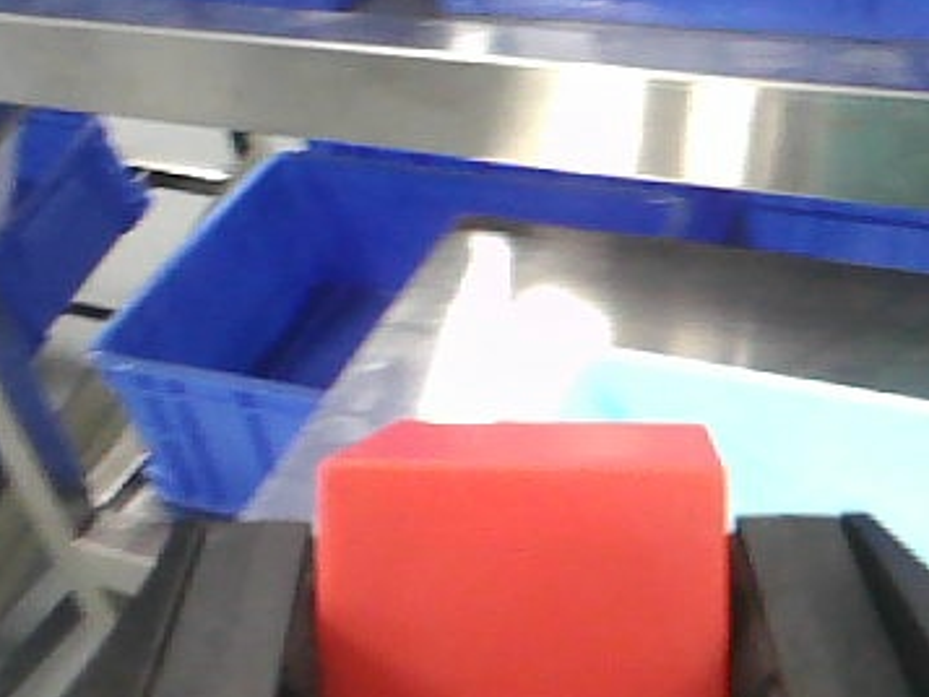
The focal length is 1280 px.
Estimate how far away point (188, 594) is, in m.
0.10
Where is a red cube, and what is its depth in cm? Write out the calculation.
Location: (521, 578)
Endpoints: (321, 651), (727, 651)
Apparent size = 727 - 321 = 406 px
Actual size: about 3.4 cm
Depth = focal length * actual size / apparent size = 1280 * 3.4 / 406 = 10.7 cm
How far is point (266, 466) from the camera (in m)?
1.02
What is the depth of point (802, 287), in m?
0.59
